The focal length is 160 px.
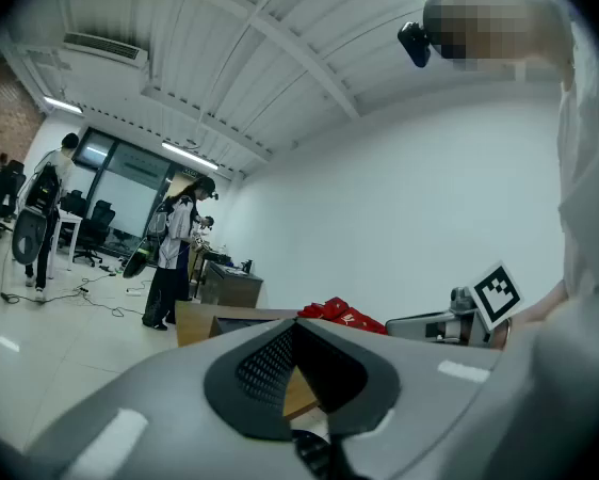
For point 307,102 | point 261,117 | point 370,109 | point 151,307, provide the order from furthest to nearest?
point 261,117 → point 307,102 → point 370,109 → point 151,307

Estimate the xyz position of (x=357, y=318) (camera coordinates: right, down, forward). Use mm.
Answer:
(295, 391, 739)

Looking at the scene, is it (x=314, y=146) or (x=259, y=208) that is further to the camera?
(x=259, y=208)

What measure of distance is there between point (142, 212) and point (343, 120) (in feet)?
13.912

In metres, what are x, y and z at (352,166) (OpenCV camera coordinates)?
(0.507, -0.696, 1.435)

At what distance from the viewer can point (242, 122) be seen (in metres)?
2.105

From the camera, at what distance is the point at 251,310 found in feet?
2.450

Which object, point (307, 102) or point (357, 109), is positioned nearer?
point (357, 109)

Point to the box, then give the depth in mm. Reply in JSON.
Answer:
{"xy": [235, 323], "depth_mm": 409}

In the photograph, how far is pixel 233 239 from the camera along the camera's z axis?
275.5 cm

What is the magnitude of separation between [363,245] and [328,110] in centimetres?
175.8

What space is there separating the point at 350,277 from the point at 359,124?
5.370 ft

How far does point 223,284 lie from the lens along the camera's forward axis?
4.947 feet

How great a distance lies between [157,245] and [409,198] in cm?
204.5

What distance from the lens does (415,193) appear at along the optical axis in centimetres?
98.1

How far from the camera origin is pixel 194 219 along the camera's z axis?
4.207ft

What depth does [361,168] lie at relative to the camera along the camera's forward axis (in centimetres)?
136.0

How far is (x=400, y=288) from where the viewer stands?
89.3 centimetres
